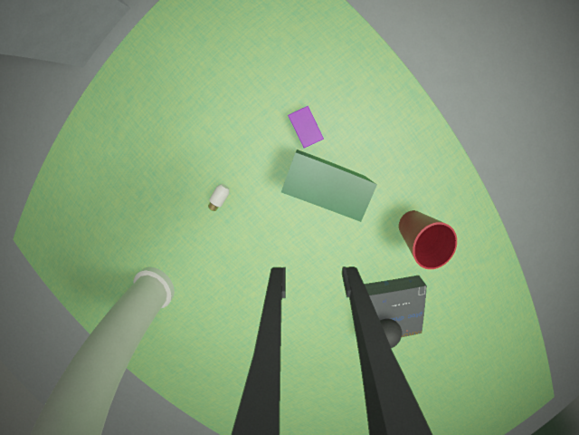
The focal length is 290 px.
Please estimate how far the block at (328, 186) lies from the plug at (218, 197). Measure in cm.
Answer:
around 18.3 cm
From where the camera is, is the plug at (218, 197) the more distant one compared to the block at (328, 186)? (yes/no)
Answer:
yes
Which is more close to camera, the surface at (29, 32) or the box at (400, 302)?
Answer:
the box at (400, 302)
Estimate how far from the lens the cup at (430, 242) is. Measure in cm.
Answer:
around 44.6 cm
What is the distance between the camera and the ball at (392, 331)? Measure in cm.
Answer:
around 44.3 cm
